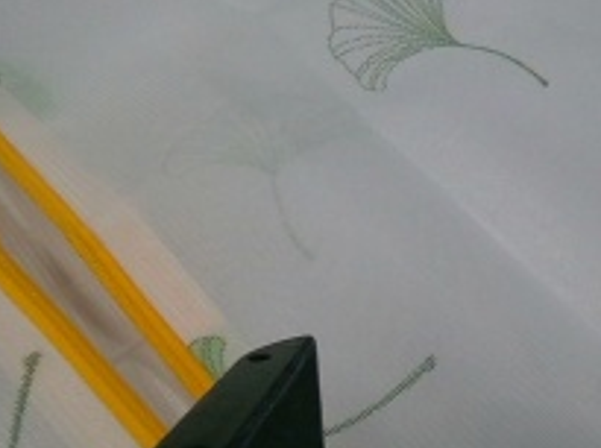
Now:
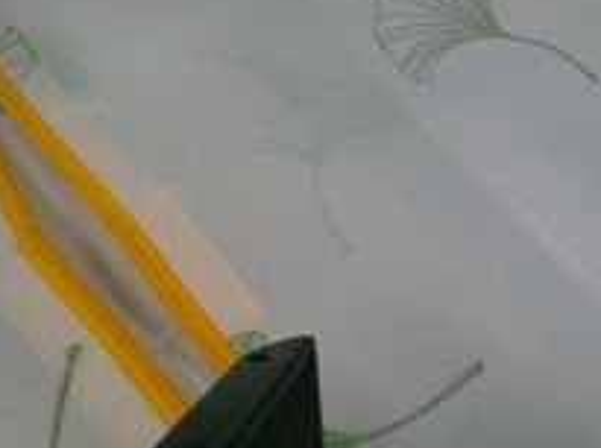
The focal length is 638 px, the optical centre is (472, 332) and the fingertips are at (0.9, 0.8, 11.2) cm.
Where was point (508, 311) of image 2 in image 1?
[461, 309]
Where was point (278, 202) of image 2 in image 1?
[237, 211]
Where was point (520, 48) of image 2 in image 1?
[473, 56]
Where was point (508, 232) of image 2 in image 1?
[462, 233]
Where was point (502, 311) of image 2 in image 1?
[455, 309]
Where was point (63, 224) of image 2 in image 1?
[23, 237]
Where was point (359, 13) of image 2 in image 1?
[313, 26]
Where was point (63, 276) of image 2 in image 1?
[22, 288]
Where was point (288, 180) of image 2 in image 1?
[247, 189]
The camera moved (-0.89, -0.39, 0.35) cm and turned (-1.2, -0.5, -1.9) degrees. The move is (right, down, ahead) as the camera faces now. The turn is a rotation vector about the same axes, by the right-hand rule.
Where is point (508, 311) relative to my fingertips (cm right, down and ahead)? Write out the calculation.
In image 1: (461, 309)
Lens distortion: small
Corrected for the turn = (461, 309) rotated by (1.2, 0.5, 1.9) degrees = (468, 295)
Shift in x = 468 − 508 = -40 px
Pixels from centre = 468 − 472 = -4 px
Depth = (focal length × move right − pixels from centre × move ahead) ÷ shift = (638 × (-0.89) − (-4) × 0.35) ÷ (-40) = (-567.82 − (-1.4)) ÷ (-40) = -566.42 ÷ (-40) = 14.2 cm
Right of the camera = (x − centre x) × depth ÷ focal length = (508 − 472) × 14.2 ÷ 638 = 0.8 cm
Down from the camera = (y − centre y) × depth ÷ focal length = (311 − 332) × 14.2 ÷ 638 = -0.5 cm
Offset = (right, down, depth) − fingertips = (0.8, -0.5, 14.2) − (0.9, 0.8, 11.2) = (-0.1, -1.3, 3.0) cm
If I closed now, would that point be between the fingertips? no
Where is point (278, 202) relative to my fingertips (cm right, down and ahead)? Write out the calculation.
In image 1: (237, 211)
Lens distortion: small
Corrected for the turn = (237, 211) rotated by (1.2, 0.5, 1.9) degrees = (247, 190)
Shift in x = 247 − 278 = -31 px
Pixels from centre = 247 − 472 = -225 px
Depth = (focal length × move right − pixels from centre × move ahead) ÷ shift = (638 × (-0.89) − (-225) × 0.35) ÷ (-31) = (-567.82 − (-78.75)) ÷ (-31) = -489.07 ÷ (-31) = 15.8 cm
Right of the camera = (x − centre x) × depth ÷ focal length = (278 − 472) × 15.8 ÷ 638 = -4.8 cm
Down from the camera = (y − centre y) × depth ÷ focal length = (202 − 332) × 15.8 ÷ 638 = -3.2 cm
Offset = (right, down, depth) − fingertips = (-4.8, -3.2, 15.8) − (0.9, 0.8, 11.2) = (-5.7, -4.0, 4.6) cm
If I closed now, would that point be between the fingertips? no
